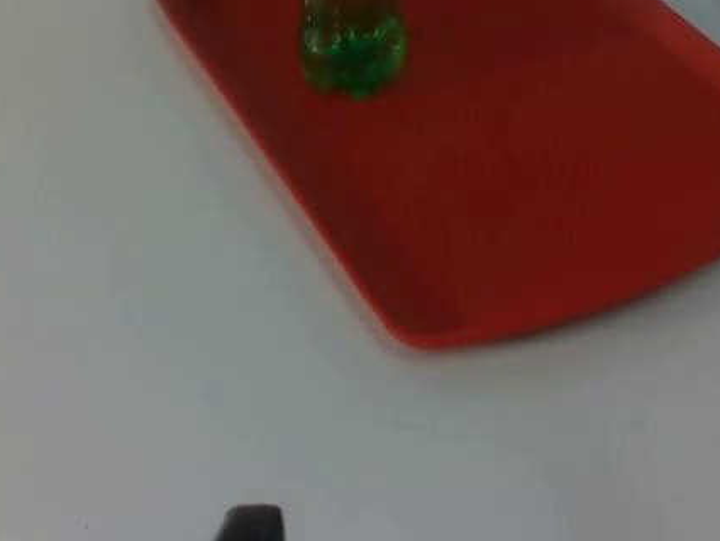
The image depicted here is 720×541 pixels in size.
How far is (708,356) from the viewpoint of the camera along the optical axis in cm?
47.9

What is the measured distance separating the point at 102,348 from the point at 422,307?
153 mm

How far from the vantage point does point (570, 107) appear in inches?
23.02

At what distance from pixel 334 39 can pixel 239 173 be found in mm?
89

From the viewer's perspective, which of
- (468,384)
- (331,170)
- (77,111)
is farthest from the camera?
(77,111)

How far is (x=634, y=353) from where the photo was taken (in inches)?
18.91

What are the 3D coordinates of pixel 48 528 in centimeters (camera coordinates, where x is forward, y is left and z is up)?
(42.8, 13.0, -10.7)

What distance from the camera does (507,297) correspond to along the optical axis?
49.8 centimetres

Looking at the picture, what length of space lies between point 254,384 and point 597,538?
0.529ft

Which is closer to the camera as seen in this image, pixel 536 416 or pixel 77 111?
pixel 536 416

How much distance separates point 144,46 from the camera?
2.076 feet

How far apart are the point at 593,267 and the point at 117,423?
0.237 m

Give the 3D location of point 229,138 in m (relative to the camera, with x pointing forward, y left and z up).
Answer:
(0.578, 0.073, 0.074)

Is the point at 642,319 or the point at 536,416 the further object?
the point at 642,319

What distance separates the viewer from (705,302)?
0.499 m

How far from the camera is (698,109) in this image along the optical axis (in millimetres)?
580

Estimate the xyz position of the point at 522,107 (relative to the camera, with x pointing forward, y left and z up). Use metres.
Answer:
(0.586, -0.090, 0.090)

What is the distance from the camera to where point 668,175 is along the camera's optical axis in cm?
54.9

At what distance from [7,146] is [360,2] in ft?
0.693

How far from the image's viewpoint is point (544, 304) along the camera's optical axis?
1.598ft

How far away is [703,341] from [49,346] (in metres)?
0.304

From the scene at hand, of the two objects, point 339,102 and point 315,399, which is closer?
point 315,399

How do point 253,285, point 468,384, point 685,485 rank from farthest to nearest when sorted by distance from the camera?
point 253,285
point 468,384
point 685,485
